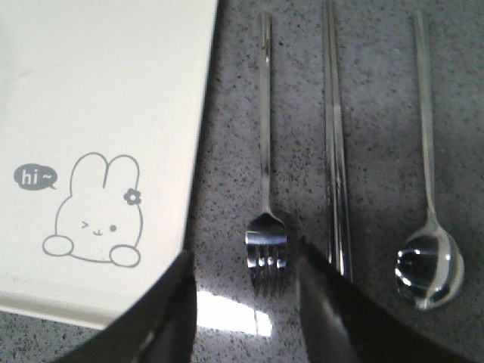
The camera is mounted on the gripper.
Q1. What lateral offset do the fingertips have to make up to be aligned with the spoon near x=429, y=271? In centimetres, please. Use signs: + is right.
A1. 10.4

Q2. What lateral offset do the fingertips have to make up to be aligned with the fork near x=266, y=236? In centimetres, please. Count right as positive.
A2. 1.2

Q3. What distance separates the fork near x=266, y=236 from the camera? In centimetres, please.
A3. 21.7

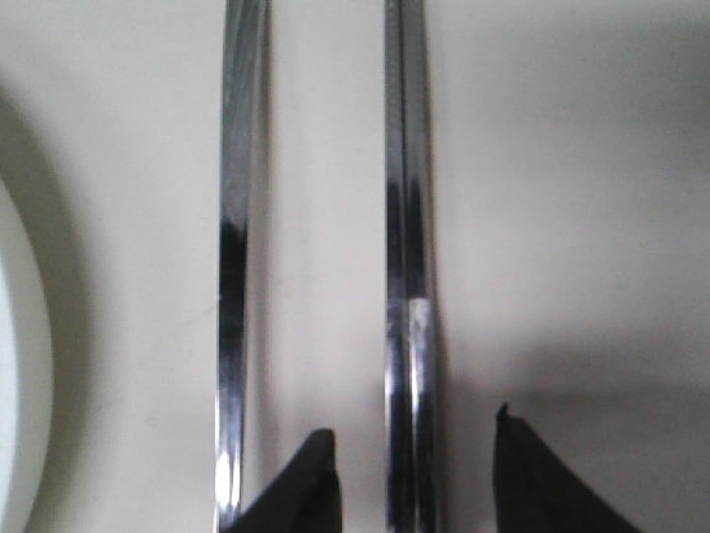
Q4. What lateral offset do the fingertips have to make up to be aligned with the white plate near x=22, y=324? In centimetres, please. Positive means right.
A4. -8.4

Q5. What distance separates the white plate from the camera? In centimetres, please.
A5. 13.6

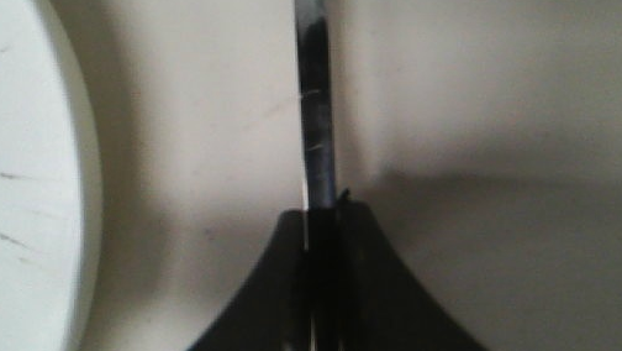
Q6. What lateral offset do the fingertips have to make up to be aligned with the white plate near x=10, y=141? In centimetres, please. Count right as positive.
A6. -7.3

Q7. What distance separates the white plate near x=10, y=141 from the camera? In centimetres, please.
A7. 14.1

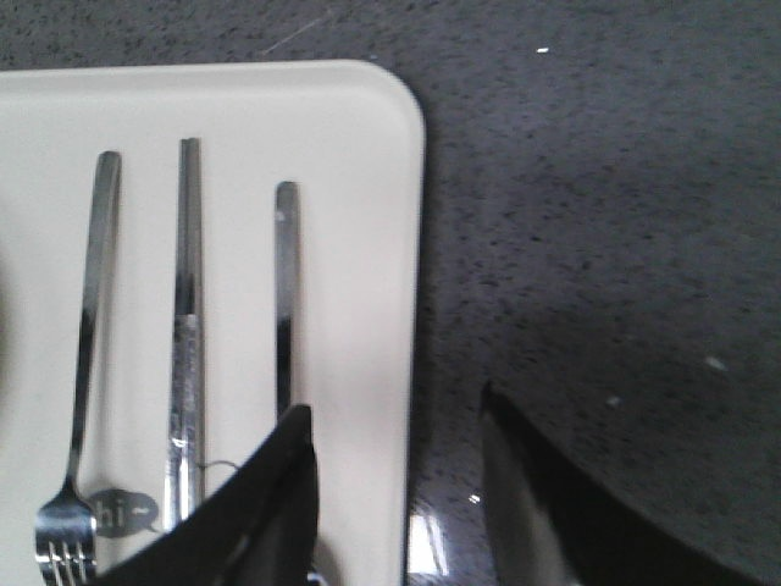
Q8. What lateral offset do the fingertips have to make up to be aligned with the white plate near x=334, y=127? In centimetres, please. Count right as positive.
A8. -2.5

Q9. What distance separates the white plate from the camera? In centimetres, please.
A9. 24.8

